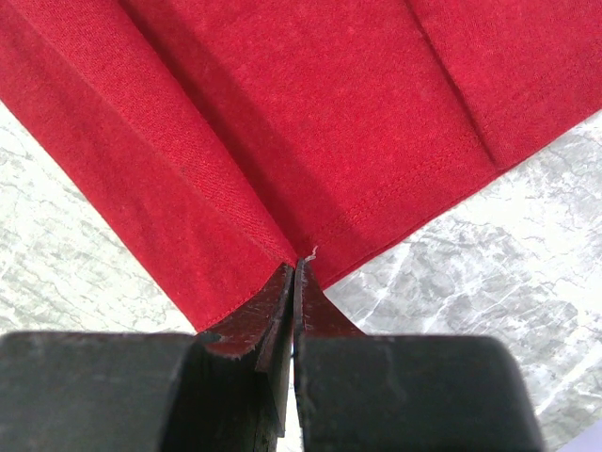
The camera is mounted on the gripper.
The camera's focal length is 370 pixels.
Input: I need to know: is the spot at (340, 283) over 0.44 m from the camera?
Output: No
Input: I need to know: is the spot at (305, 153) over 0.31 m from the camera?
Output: No
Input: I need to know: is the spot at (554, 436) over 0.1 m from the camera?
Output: Yes
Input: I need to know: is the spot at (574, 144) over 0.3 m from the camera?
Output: No
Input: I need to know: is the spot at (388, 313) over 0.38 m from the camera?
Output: No
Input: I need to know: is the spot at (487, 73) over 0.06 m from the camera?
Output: Yes
